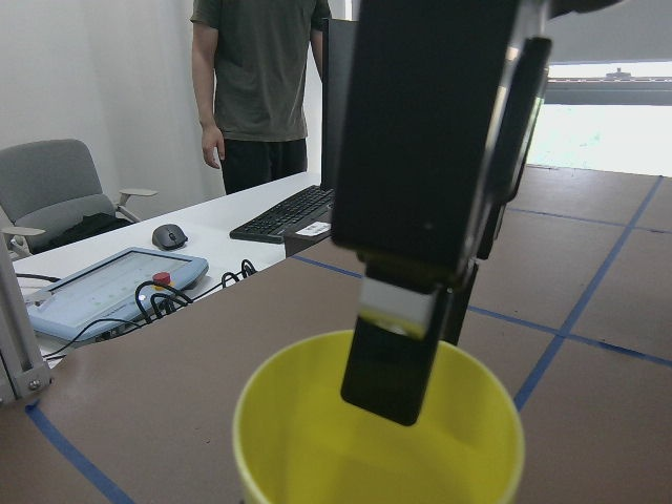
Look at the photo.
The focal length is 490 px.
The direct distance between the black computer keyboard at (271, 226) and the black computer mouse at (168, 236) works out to 23.3 cm.
